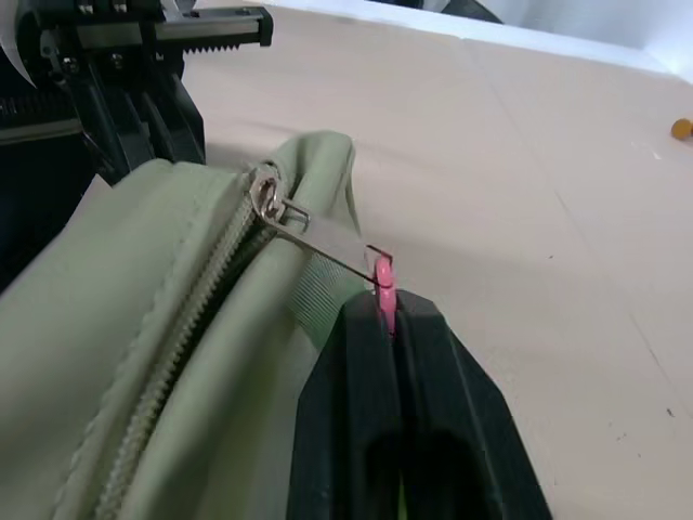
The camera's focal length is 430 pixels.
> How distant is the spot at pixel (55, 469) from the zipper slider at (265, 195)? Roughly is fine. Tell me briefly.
Somewhere around 6 centimetres.
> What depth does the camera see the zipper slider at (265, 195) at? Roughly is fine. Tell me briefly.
Close to 9 centimetres.
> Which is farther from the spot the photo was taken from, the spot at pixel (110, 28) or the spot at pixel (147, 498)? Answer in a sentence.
That would be the spot at pixel (110, 28).
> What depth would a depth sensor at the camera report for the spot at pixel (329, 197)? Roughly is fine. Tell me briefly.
About 11 centimetres.
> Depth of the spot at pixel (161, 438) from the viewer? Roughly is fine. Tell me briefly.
About 7 centimetres from the camera.
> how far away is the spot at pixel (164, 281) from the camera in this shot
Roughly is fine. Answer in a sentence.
Its depth is about 8 centimetres.
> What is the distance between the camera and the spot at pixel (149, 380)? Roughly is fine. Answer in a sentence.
It's 7 centimetres away.
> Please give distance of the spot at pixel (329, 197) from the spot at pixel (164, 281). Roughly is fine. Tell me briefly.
About 5 centimetres.
